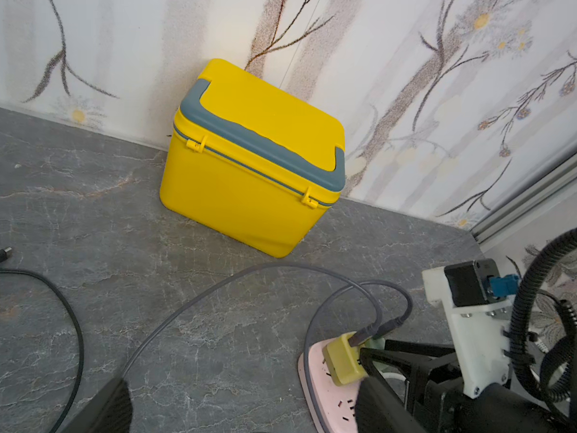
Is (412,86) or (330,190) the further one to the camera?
(412,86)

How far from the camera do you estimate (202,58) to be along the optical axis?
437 millimetres

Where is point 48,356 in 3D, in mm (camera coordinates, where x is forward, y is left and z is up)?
(267, 221, -121)

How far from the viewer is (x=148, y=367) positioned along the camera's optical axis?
30.6 cm

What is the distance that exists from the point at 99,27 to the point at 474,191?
30.43 inches

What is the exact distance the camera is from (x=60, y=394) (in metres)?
0.257

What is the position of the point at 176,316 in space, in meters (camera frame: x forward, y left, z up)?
(0.349, 0.128, -0.106)

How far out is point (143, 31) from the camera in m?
0.395

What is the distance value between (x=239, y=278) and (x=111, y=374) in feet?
0.591

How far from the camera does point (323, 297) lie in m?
0.476

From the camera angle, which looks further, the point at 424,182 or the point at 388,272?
the point at 424,182

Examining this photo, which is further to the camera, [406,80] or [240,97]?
[406,80]

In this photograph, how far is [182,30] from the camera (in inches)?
16.08

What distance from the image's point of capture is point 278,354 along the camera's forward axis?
38.9 centimetres

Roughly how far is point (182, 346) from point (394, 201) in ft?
1.814

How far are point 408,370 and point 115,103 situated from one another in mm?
481

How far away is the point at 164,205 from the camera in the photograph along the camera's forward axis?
42.3 cm

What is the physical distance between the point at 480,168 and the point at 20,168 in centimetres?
80.9

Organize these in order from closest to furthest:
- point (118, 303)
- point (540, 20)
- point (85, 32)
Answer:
point (118, 303), point (85, 32), point (540, 20)

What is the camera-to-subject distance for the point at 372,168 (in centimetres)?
66.3

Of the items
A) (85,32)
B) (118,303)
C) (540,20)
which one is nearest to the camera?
(118,303)

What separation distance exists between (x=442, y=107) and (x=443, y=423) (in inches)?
19.15

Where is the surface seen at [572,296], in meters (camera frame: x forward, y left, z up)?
(0.708, -0.530, -0.142)
